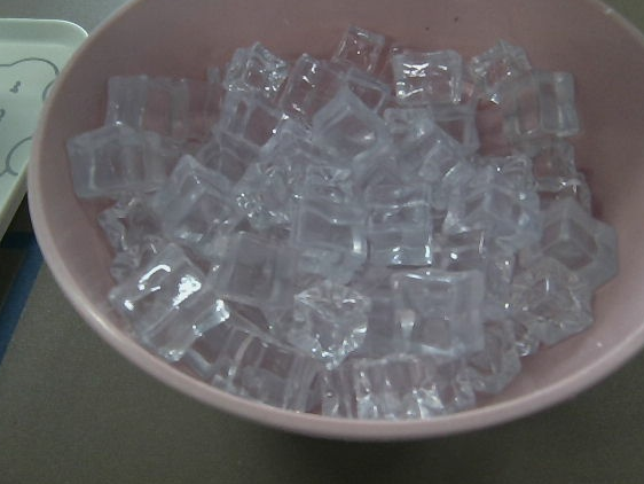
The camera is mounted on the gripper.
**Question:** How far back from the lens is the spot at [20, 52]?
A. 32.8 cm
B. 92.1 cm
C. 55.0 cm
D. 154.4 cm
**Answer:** A.

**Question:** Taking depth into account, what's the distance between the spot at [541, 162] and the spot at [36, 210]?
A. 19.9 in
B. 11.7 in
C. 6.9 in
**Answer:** C.

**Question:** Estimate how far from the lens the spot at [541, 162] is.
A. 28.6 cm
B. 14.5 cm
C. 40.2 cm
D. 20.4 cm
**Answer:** D.

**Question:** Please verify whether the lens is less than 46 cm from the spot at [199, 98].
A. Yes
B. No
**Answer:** A.

